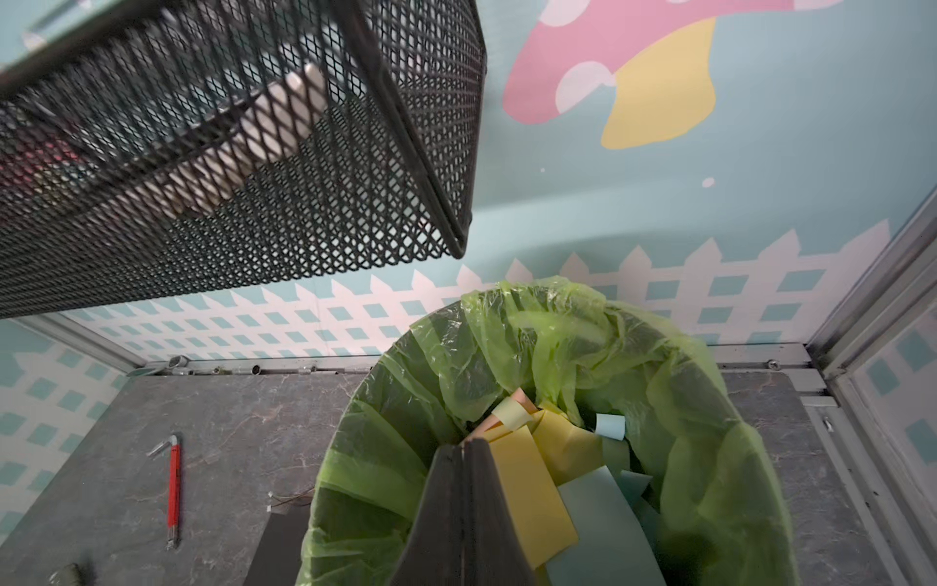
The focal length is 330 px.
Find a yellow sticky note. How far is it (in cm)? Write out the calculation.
Position in the image: (567, 444)
Edges: (540, 454), (589, 431)
Apparent span = √((589 − 540)² + (454 − 431)²) = 54 px
Real span ≈ 4.1 cm
Distance = focal length × real span / apparent span = 330 × 4.1 / 54 = 25.1 cm
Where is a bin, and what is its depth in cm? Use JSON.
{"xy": [593, 355], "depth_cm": 20.3}
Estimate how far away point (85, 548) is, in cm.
47.2
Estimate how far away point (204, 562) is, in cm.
41.2
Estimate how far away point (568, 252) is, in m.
0.340
